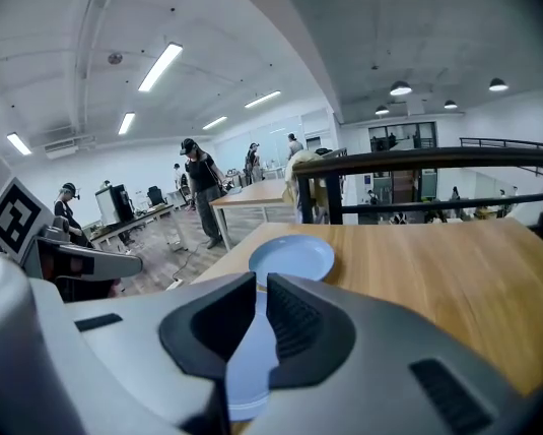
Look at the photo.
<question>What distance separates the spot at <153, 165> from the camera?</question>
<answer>4378 mm</answer>
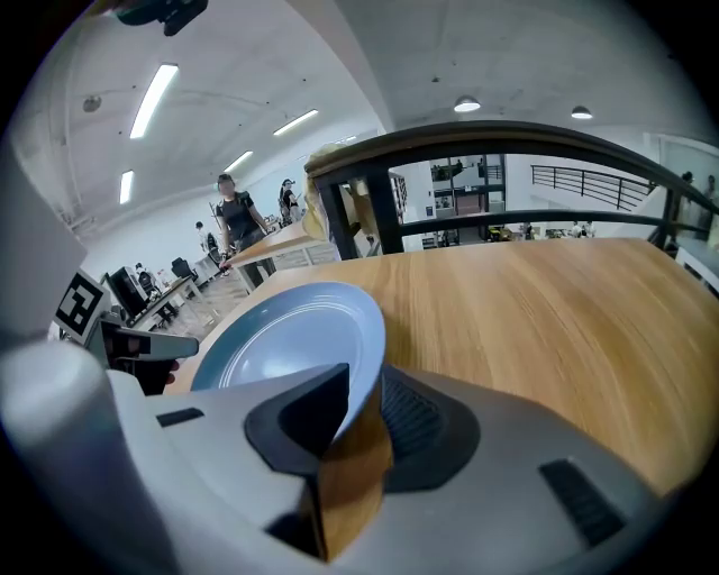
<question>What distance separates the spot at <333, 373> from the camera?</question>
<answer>85 mm</answer>
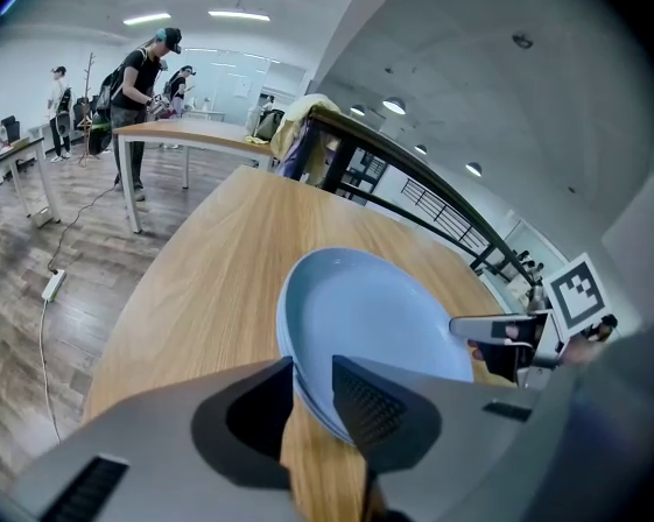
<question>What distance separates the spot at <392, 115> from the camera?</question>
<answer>4840 mm</answer>
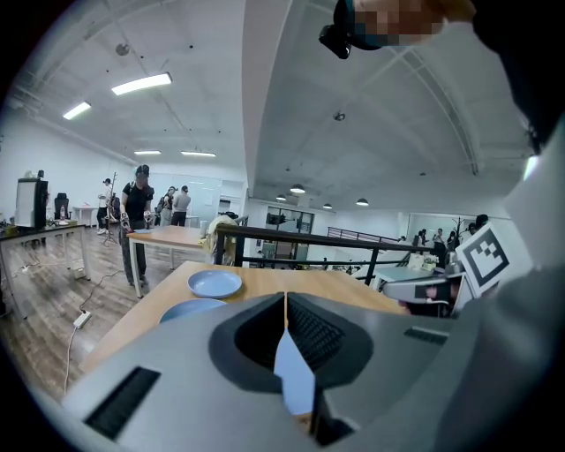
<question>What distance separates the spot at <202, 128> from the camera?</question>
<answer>3308 mm</answer>
